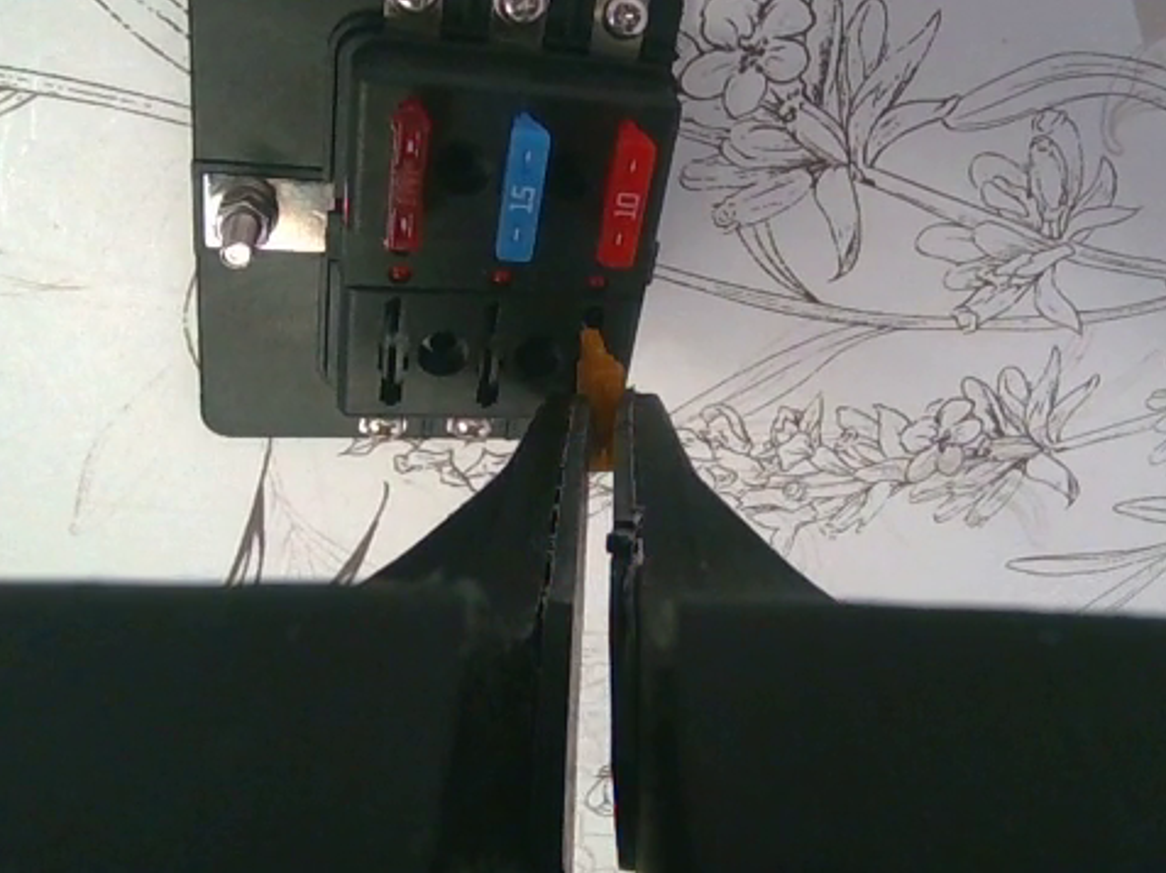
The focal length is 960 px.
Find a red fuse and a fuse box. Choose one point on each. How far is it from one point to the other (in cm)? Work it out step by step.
Red fuse: at (629, 187), depth ≈ 13.6 cm
Fuse box: at (433, 123), depth ≈ 12.9 cm
Gap across the image ≈ 2.7 cm
Depth gap = 13.6 - 12.9 = 0.7 cm
Straight-line distance = √(gap across the image² + depth gap²) = √(2.7² + 0.7²) = 2.8 cm
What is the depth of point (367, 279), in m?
0.137
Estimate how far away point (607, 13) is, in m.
0.140
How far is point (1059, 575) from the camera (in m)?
0.242
